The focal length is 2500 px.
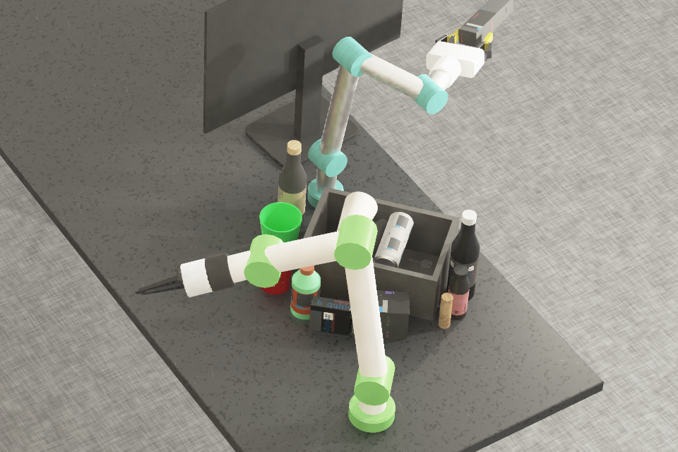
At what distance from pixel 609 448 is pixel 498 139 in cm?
113.9

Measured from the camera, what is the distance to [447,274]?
5.362 meters

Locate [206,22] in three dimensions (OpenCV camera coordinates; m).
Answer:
(-0.277, -0.425, 5.236)

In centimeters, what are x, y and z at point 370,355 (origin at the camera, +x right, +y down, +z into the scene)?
(6.2, 25.5, 492.9)

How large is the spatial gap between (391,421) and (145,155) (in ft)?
3.112

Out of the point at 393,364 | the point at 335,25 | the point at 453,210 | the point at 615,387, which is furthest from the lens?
the point at 453,210

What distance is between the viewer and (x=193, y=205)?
5.507 meters

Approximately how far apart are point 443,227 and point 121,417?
3.976 ft

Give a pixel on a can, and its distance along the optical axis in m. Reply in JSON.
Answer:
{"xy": [394, 239], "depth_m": 5.285}

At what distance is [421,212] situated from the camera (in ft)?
17.556

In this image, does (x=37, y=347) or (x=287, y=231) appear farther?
(x=37, y=347)

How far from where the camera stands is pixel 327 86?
7.095 metres

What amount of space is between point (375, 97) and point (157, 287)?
2239mm

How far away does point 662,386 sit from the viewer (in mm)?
6338

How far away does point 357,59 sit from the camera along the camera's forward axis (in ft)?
17.231

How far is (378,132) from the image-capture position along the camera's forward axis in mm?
6968

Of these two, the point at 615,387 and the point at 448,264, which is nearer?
the point at 448,264

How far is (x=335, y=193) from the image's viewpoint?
538.2cm

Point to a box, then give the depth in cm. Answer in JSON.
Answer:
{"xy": [484, 22], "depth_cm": 552.3}
